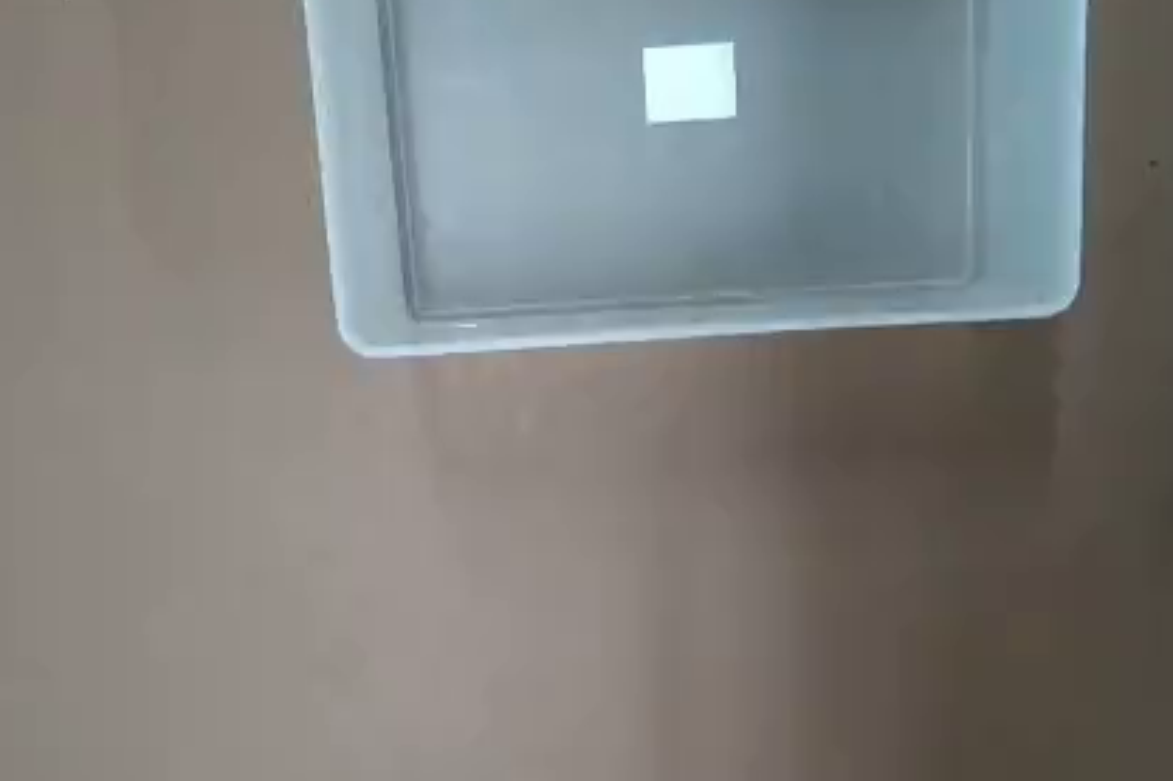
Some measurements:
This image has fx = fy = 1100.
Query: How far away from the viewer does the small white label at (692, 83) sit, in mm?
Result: 548 mm
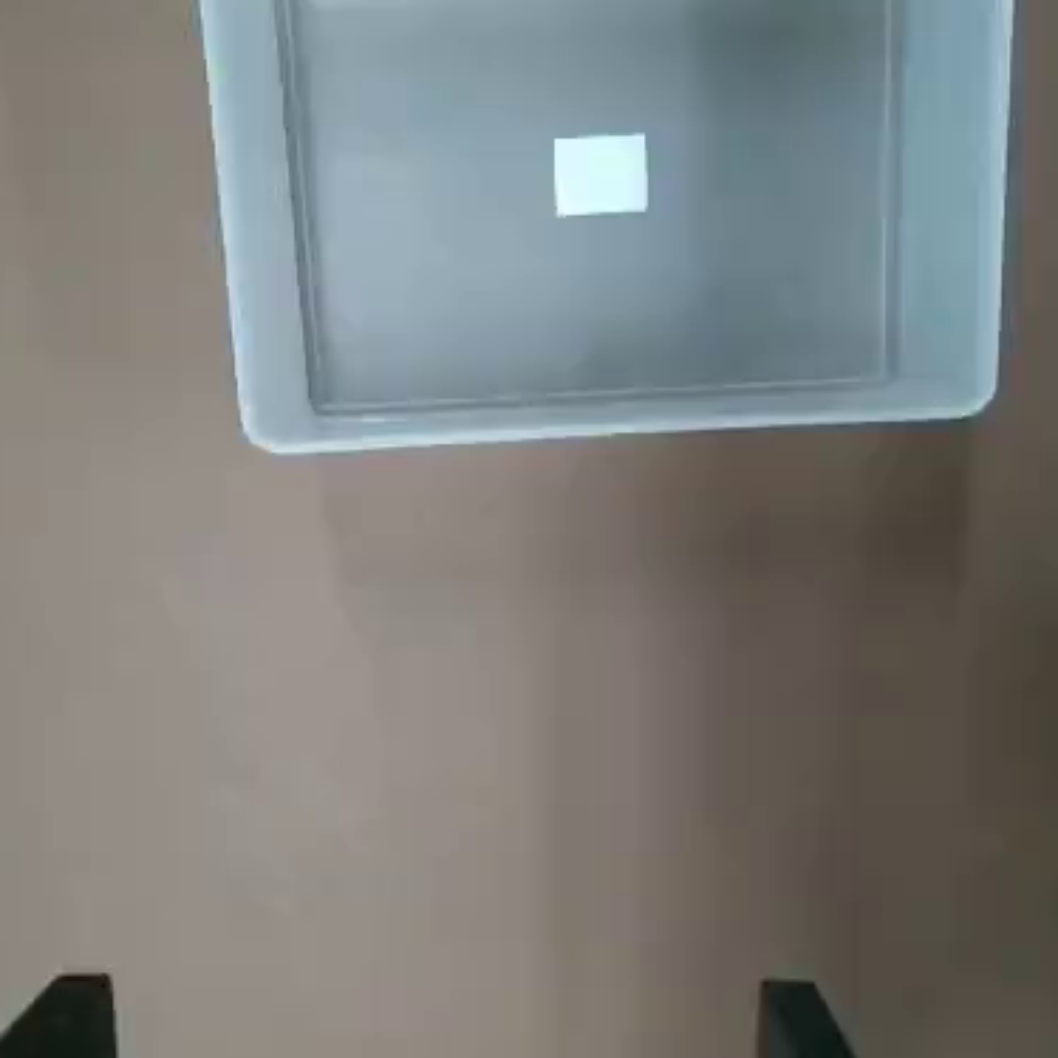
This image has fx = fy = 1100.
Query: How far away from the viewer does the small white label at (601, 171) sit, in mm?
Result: 539 mm
